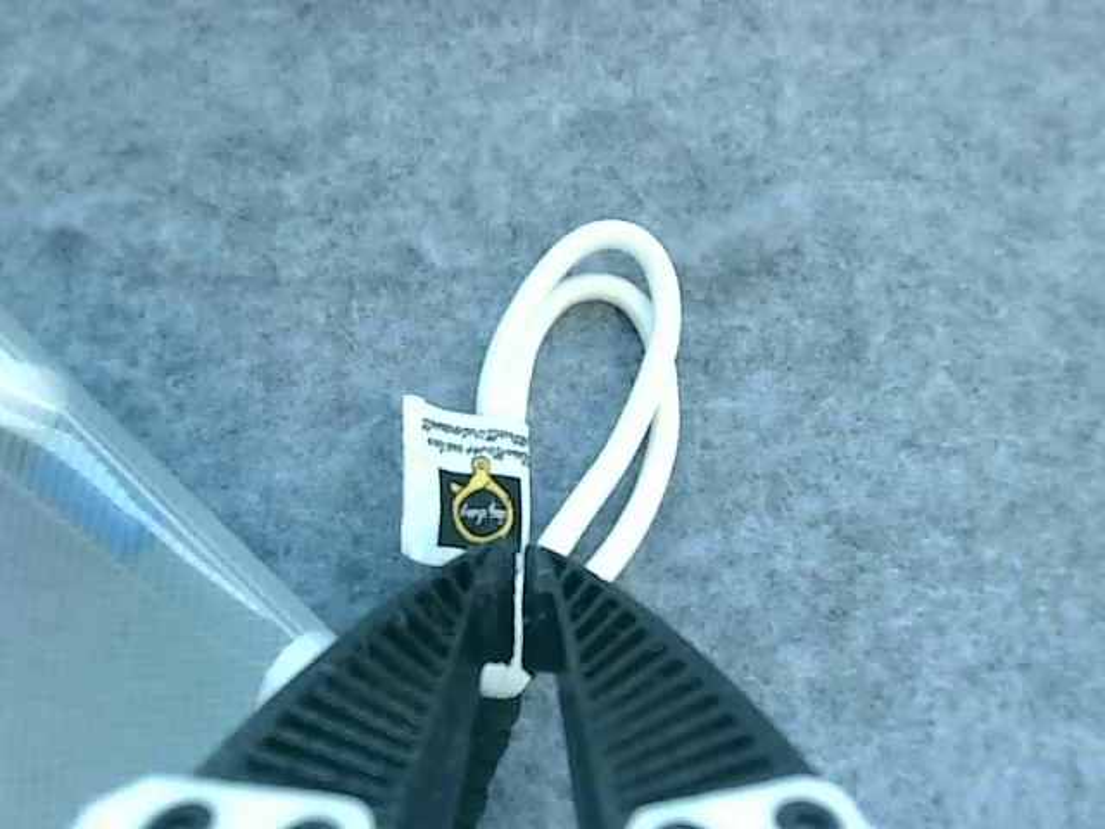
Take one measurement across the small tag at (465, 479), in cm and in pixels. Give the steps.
True span ≈ 2.3 cm
Endpoints: (405, 479), (529, 481)
Span in the image = sqrt((529 - 405)^2 + (481 - 479)^2) = 124 px
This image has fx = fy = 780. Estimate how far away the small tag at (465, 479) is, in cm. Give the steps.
Distance from the camera = focal length * true span / span in the image = 780 * 2.3 / 124 = 14.5 cm
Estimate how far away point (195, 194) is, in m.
0.172
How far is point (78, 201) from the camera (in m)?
0.171
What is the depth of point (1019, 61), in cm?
18.6
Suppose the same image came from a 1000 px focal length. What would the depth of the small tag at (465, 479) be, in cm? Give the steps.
Distance from the camera = focal length * true span / span in the image = 1000 * 2.3 / 124 = 18.5 cm
